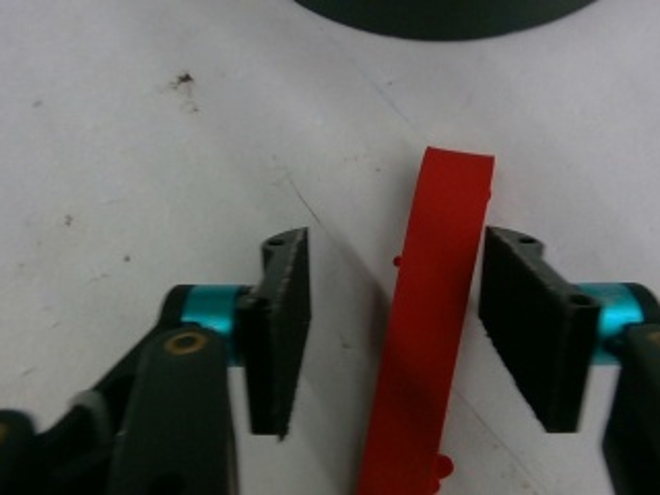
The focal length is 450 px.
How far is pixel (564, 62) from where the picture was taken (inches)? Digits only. 4.5
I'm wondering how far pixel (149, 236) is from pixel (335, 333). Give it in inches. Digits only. 2.2
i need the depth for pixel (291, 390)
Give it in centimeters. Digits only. 8.0
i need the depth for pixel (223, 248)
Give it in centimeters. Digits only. 11.8
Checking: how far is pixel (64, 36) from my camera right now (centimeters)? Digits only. 13.6
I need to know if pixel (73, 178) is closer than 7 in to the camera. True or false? true
